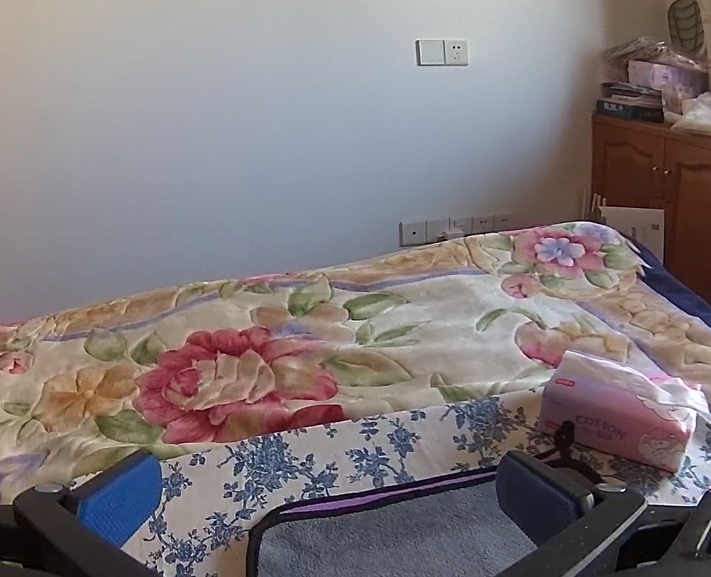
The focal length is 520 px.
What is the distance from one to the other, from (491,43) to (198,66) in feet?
3.134

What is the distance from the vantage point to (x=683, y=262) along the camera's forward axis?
55.69 inches

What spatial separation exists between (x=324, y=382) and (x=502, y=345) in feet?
0.817

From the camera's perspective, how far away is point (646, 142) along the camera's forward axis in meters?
1.497

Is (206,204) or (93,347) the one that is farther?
(206,204)

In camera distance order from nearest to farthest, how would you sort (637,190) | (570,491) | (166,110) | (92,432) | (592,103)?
(570,491) → (92,432) → (166,110) → (637,190) → (592,103)

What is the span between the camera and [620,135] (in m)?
1.619

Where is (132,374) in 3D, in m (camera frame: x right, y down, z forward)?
(-0.319, 0.120, 0.691)

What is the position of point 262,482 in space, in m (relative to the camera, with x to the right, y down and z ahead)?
(-0.087, 0.183, 0.465)

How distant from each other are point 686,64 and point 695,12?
0.353 m

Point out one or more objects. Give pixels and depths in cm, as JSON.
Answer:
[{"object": "bed", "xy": [258, 340], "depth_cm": 76.1}, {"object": "blue-and-white flowered cloth", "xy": [328, 452], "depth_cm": 50.0}, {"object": "towel", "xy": [398, 540], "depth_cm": 37.8}]

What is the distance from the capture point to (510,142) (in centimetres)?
174.0

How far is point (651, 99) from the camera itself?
57.70 inches

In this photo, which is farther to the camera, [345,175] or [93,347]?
[345,175]

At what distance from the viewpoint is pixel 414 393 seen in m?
0.595

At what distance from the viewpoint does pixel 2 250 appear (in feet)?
4.870

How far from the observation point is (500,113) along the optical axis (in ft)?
5.556

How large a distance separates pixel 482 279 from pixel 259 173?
37.58 inches
